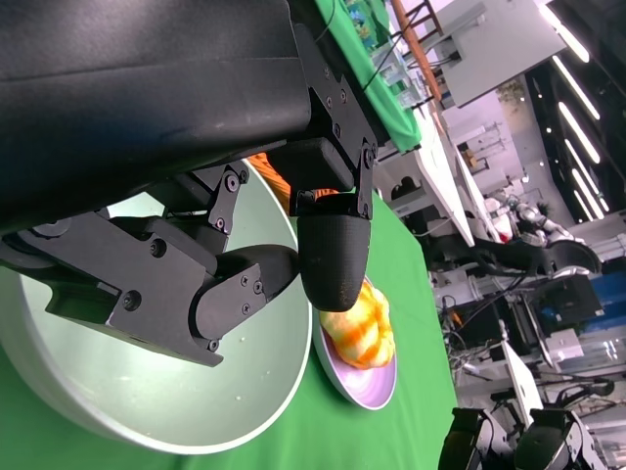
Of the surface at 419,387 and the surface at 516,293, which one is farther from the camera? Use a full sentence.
Checking the surface at 516,293 against the surface at 419,387, the farther from the camera turns out to be the surface at 516,293.
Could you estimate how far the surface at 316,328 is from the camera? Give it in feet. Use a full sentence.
The distance between the lens and the surface at 316,328 is 1.4 ft.
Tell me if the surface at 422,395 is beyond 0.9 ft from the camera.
yes
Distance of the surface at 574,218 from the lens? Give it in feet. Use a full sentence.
In camera coordinates, the surface at 574,218 has a depth of 15.9 ft.
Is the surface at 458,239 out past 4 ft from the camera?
yes
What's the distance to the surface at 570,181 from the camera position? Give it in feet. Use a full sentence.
As far as I can tell, the surface at 570,181 is 15.8 ft from the camera.
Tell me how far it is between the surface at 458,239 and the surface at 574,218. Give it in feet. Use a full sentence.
The straight-line distance between the surface at 458,239 and the surface at 574,218 is 12.2 ft.
